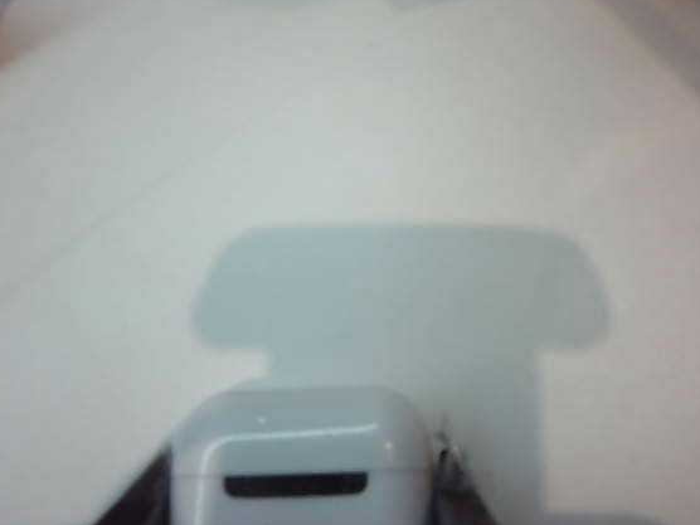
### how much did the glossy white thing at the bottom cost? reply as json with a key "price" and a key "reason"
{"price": null, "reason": "can't tell the price from a photo"}

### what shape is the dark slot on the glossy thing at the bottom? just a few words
a thin, rounded rectangle

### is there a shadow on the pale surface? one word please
yes

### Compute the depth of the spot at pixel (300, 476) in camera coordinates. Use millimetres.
84 millimeters.

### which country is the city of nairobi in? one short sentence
nairobi is in kenya.

